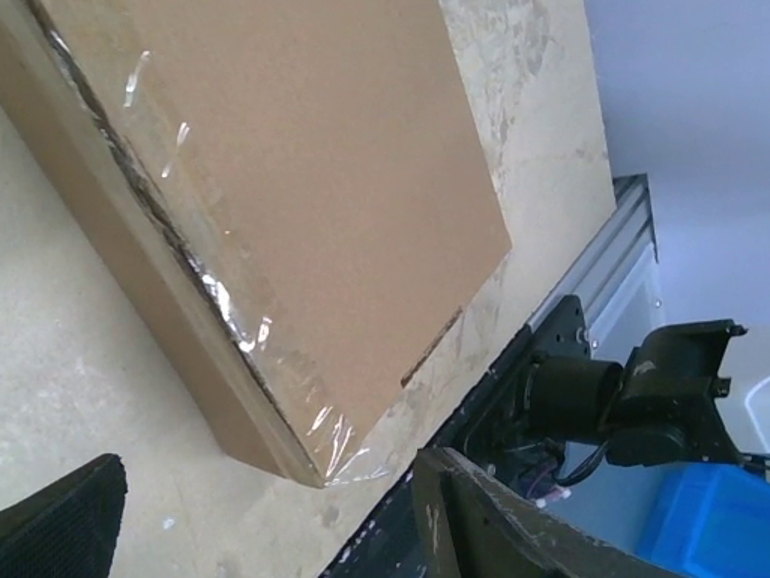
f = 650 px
I need the approach-axis distance from the fingertips to the box at (243, 117). Answer: Estimated 12.5cm.
Which side of the fingers is the box at (243, 117) on, and how far over? Answer: Best guess: 1.5cm to the left.
